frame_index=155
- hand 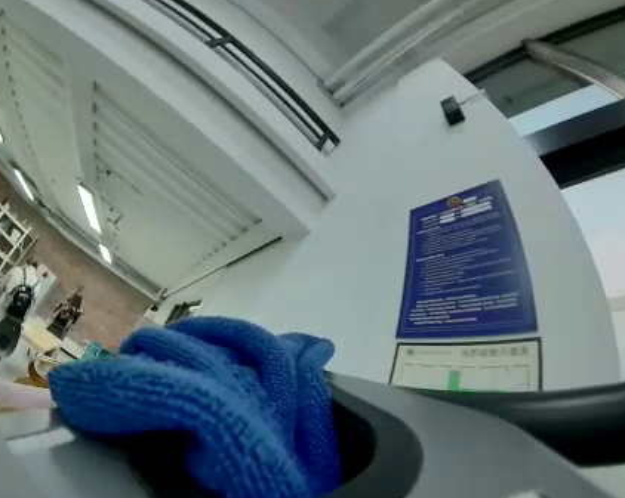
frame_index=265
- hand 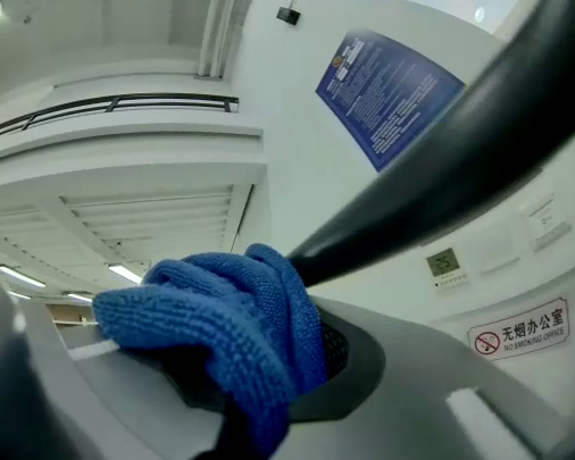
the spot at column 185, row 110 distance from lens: 0.93 metres.
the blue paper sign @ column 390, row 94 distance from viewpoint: 0.33 metres.
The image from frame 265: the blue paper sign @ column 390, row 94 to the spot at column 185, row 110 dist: 1.26 metres.
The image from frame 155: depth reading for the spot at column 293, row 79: 2.31 metres.
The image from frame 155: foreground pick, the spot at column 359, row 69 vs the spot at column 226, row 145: The spot at column 226, row 145.
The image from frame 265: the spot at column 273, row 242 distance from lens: 1.19 metres.
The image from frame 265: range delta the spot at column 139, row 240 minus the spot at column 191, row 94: 0.51 metres.
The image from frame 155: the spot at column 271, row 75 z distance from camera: 1.76 metres.
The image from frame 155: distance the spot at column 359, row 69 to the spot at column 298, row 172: 2.14 metres.
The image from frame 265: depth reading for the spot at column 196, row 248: 2.83 metres.
